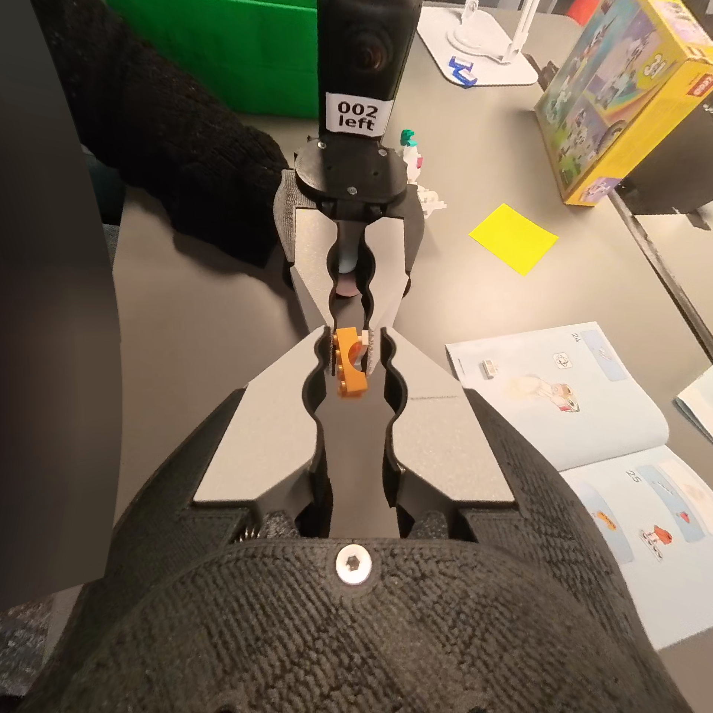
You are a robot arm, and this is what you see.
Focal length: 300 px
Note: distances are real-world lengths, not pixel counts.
Tell me the distance between the spot at pixel x=339, y=446 and the spot at pixel x=221, y=492. Use a full sentence.

Measured in 3D, the distance from the spot at pixel x=339, y=446 to the spot at pixel x=221, y=492 is 0.177 m.

Is the distance from the camera to the spot at pixel x=221, y=492 greater than the distance to the spot at pixel x=228, y=10? Yes or no?

no

Give the 3D distance separating the spot at pixel x=323, y=203 and the spot at pixel x=397, y=195. Use a full sentence.

In the real scene, the spot at pixel x=323, y=203 and the spot at pixel x=397, y=195 are separated by 0.047 m, point to point.

Of the two, the spot at pixel x=400, y=181 and the spot at pixel x=534, y=238, which is closest to the camera? Use a full sentence.

Of the spot at pixel x=400, y=181 and the spot at pixel x=534, y=238, the camera is closer to the spot at pixel x=400, y=181.

